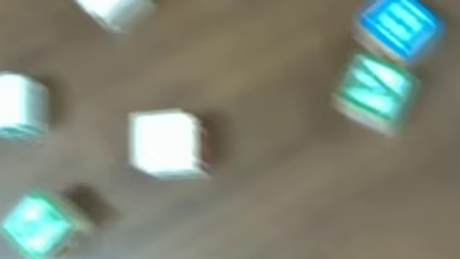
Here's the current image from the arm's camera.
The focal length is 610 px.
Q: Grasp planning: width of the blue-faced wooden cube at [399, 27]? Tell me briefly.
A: Maybe 4.1 centimetres.
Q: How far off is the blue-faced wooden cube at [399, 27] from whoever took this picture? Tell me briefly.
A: Looks like 32.9 centimetres.
